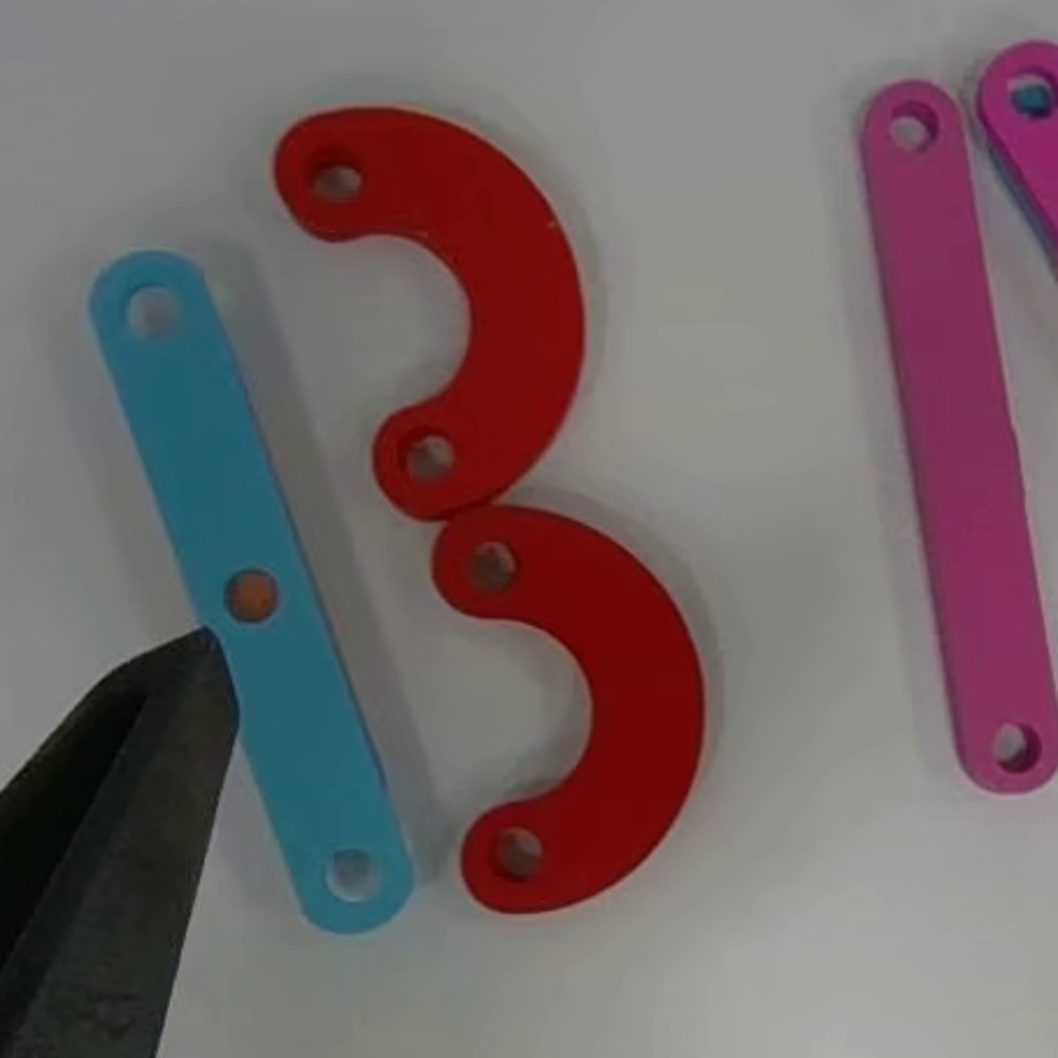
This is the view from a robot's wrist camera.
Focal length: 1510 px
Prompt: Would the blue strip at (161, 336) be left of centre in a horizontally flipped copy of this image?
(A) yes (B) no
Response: B

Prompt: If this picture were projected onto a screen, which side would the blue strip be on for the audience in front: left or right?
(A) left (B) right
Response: A

